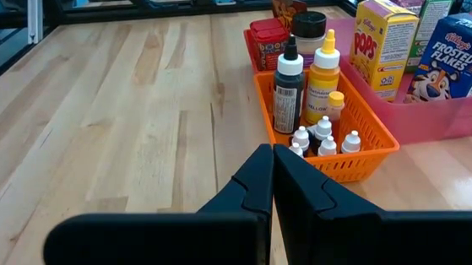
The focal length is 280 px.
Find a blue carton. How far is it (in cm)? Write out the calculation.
Location: (459, 50)
Edges: (457, 14), (467, 96)
Span in the image = √((467 − 457)² + (96 − 14)²) = 83 px
Real span ≈ 9.0 cm
Distance from the camera = focal length × real span / span in the image = 280 × 9.0 / 83 = 30.4 cm
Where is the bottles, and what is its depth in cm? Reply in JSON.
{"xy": [288, 88], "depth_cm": 30.2}
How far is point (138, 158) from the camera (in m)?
0.317
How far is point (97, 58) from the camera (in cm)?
52.0
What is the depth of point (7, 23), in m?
0.687
